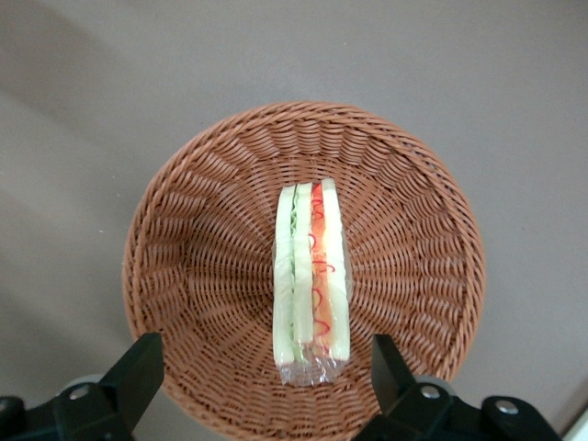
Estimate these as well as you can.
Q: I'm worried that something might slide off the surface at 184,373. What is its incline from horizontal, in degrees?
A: 55 deg
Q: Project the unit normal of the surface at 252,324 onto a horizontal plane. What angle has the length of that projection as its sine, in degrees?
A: 6 deg
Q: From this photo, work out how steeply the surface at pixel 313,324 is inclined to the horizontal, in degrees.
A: 37 deg
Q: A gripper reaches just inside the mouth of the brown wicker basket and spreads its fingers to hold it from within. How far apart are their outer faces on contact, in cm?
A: 26.5 cm
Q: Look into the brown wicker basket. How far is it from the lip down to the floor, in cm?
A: 4.6 cm
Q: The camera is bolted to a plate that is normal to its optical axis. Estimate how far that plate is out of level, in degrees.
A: 5 deg
